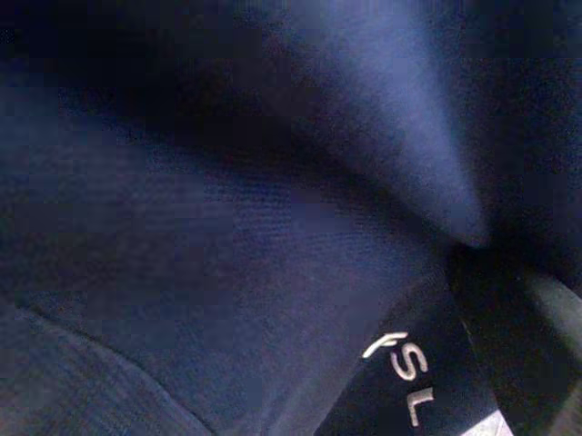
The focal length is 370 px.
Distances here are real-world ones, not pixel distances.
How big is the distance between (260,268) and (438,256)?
0.05m

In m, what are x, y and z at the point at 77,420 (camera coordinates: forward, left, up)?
(0.056, 0.033, -0.031)

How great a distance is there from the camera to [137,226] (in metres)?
0.06

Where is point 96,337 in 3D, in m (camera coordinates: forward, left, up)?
(0.055, 0.029, -0.018)

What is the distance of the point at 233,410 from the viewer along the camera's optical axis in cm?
6.6

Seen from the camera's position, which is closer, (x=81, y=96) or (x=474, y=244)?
(x=81, y=96)

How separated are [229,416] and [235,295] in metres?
0.02

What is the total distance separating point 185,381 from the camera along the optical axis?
60mm

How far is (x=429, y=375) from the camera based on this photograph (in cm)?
11.0

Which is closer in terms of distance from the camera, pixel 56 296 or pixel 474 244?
pixel 56 296

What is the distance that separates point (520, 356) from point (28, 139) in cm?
8.2

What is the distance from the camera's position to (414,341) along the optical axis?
0.359 feet

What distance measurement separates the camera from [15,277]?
4.8 centimetres

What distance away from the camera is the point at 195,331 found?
0.199 ft

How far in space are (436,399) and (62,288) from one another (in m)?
0.11

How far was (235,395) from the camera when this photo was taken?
0.216ft

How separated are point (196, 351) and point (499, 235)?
69 mm

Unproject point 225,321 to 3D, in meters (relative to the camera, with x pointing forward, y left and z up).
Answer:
(0.062, 0.011, -0.017)

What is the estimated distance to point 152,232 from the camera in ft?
0.18

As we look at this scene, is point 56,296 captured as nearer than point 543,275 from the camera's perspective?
Yes

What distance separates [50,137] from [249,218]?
1.20 inches
